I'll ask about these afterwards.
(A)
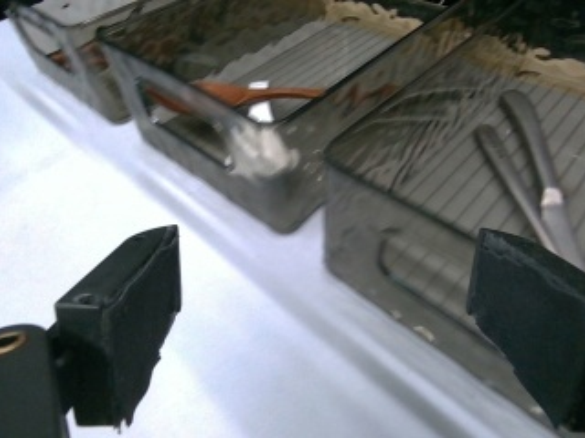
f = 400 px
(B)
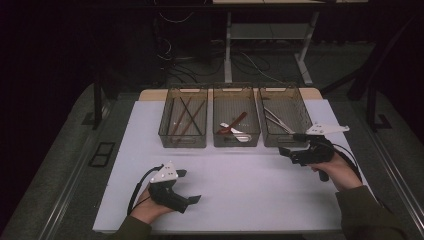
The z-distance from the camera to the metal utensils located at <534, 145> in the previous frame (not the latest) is 10.0 in.
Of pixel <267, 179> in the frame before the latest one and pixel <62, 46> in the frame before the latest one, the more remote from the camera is pixel <62, 46> in the frame before the latest one.
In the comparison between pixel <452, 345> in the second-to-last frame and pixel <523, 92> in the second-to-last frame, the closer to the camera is pixel <452, 345> in the second-to-last frame.
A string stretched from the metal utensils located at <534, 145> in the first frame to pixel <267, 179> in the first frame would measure 7.0 in.
